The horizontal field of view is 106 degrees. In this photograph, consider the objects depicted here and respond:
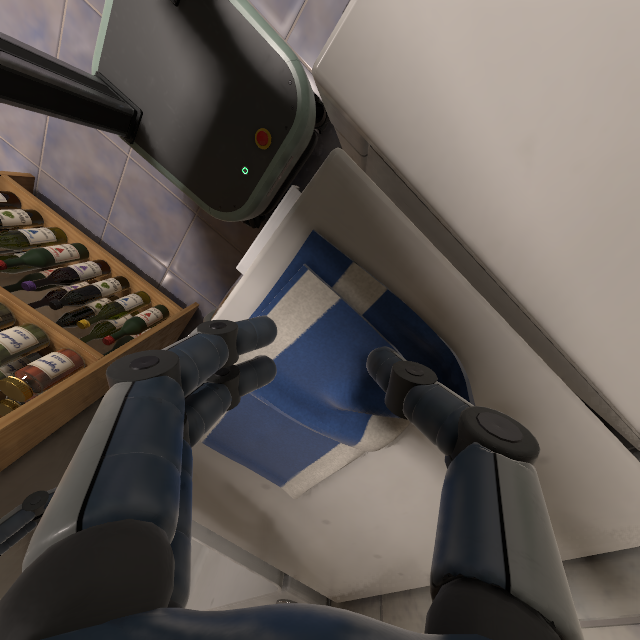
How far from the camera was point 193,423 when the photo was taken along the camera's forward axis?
8.5cm

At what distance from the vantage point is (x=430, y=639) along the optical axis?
29 millimetres

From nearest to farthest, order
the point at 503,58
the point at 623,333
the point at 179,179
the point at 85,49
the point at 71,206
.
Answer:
the point at 503,58, the point at 623,333, the point at 179,179, the point at 85,49, the point at 71,206

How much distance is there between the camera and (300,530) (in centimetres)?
39.8

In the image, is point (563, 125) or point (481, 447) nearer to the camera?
point (481, 447)

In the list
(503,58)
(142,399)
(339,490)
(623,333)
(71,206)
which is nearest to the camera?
(142,399)

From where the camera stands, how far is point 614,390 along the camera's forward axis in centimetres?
20.4

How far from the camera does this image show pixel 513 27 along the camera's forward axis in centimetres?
12.5

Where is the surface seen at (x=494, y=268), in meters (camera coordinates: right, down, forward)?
(0.130, -0.038, 0.178)

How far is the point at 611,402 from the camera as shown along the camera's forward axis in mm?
212

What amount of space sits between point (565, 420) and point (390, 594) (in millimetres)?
498

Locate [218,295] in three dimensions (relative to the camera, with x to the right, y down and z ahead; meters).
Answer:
(-0.515, -0.124, 1.210)

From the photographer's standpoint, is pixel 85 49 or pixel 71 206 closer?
pixel 85 49

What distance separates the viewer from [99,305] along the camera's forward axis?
1072 mm

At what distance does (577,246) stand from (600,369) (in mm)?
113

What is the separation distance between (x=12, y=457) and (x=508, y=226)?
127.5 cm

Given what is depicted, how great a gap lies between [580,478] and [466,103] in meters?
0.368

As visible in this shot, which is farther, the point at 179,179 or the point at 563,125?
the point at 179,179

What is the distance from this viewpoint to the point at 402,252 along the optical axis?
0.182 meters

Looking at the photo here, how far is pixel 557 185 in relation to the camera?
150 millimetres

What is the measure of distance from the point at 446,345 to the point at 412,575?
0.464 m

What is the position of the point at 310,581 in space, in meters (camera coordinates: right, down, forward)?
(-0.019, 0.531, 0.484)

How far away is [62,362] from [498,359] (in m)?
1.098
